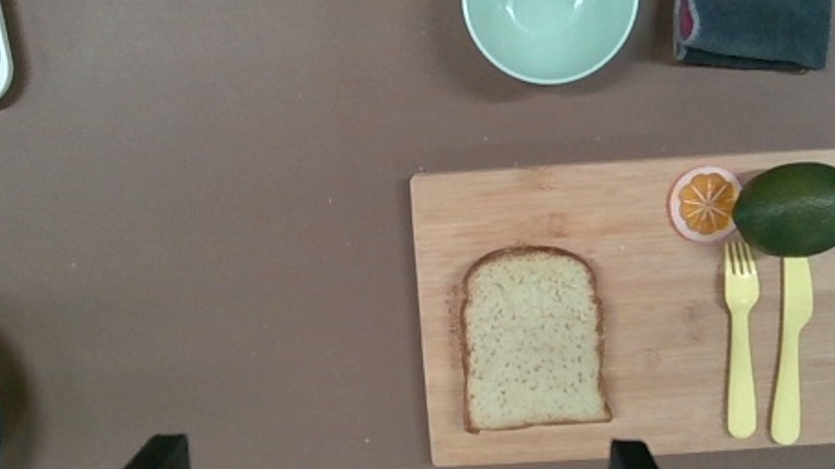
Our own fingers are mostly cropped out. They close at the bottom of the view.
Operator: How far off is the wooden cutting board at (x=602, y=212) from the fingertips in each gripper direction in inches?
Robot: right by 5.0, then up by 0.2, then forward by 15.0
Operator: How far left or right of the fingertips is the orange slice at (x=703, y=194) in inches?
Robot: right by 8.0
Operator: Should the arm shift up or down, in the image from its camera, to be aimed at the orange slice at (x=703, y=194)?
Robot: up
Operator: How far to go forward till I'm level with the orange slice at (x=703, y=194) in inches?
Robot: 14.7
